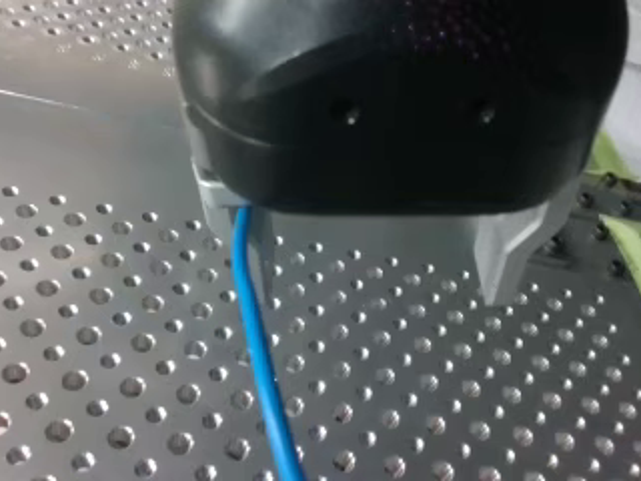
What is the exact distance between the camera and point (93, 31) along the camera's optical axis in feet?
1.256

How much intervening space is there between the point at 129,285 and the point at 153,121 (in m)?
0.114

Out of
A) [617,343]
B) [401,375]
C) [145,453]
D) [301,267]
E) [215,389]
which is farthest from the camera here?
[617,343]

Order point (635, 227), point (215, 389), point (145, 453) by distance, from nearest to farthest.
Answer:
point (145, 453), point (215, 389), point (635, 227)

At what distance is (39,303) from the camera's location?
0.239 m

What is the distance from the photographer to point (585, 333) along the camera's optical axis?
0.308m

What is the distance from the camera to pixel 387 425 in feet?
0.788

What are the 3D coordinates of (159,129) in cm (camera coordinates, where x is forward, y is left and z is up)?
(33.3, 8.7, 6.0)

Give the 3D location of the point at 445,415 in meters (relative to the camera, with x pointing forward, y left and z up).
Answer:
(0.251, -0.052, -0.073)

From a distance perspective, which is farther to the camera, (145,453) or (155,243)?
(155,243)

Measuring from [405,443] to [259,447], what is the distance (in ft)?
0.192

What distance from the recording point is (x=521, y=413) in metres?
0.262

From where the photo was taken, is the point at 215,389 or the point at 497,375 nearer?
the point at 215,389

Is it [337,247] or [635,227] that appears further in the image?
[635,227]

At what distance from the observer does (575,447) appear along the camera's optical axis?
257 millimetres

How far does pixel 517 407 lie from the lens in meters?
0.263

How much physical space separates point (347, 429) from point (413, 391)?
0.120 ft

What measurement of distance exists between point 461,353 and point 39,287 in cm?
18.5

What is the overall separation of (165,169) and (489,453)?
0.667 feet

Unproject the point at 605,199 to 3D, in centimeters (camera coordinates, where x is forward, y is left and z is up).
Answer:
(40.4, -19.0, 2.7)

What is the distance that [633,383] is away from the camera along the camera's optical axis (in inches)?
11.51

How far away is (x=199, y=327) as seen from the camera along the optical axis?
0.818 feet

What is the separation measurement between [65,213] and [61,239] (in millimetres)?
16
